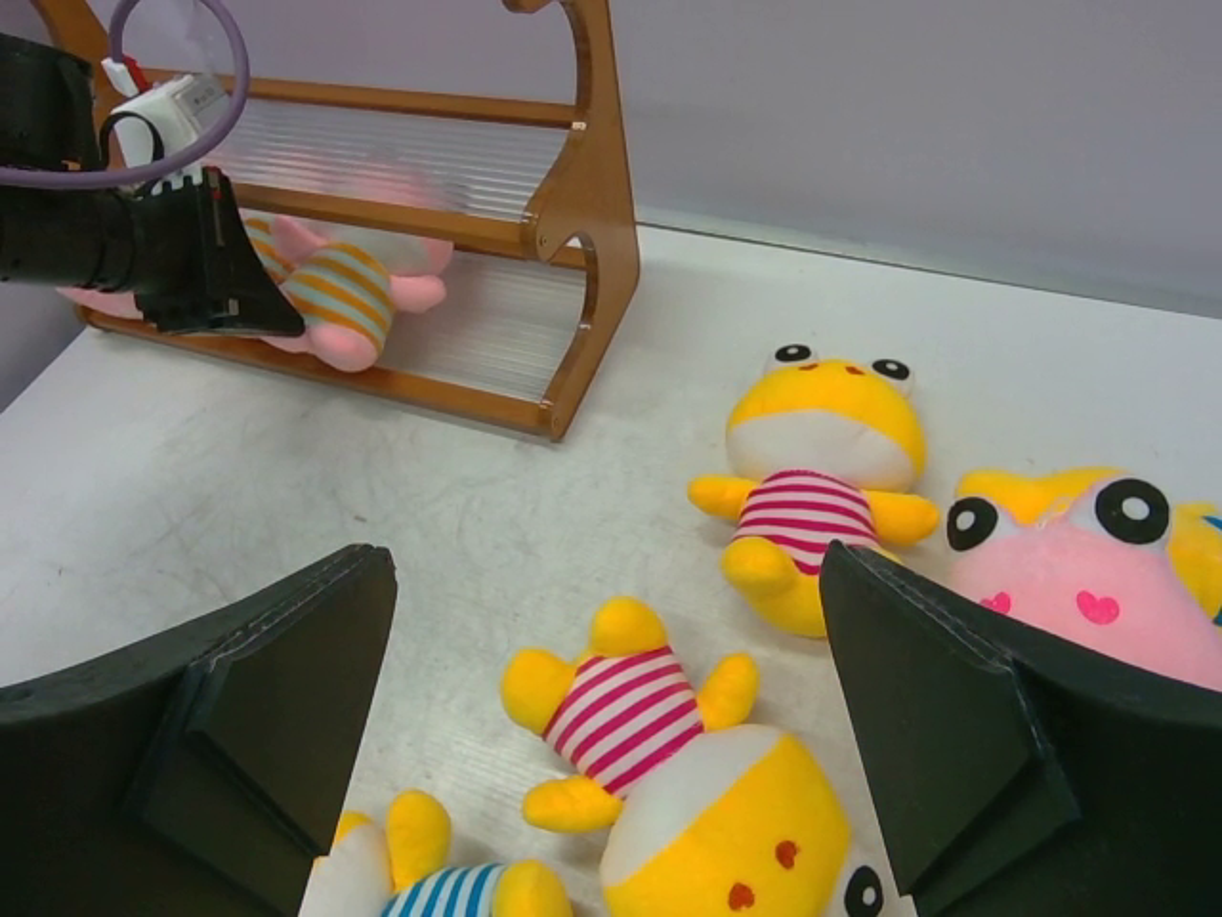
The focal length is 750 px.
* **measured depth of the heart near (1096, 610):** 306 mm
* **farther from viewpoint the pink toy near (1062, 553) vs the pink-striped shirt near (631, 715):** The pink-striped shirt
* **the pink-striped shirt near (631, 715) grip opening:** 74 mm
